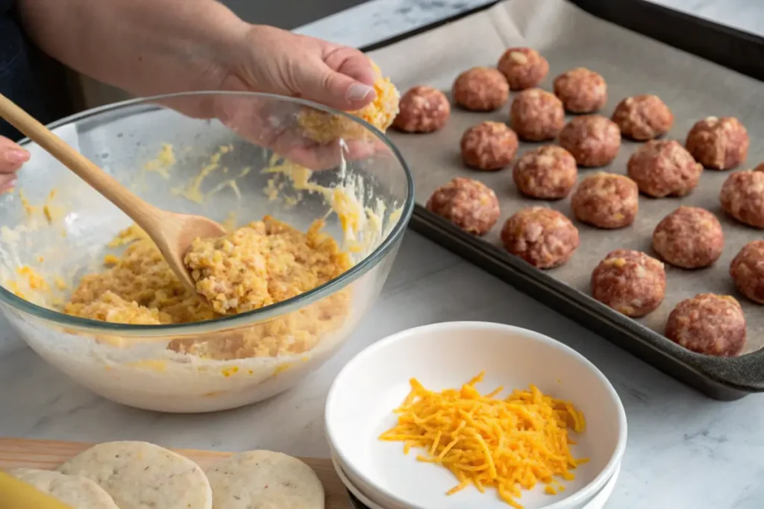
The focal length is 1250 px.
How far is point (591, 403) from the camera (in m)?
0.586
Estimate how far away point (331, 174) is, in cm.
70.3
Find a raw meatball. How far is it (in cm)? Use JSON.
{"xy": [708, 325], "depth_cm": 64.4}
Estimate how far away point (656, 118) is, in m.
0.851
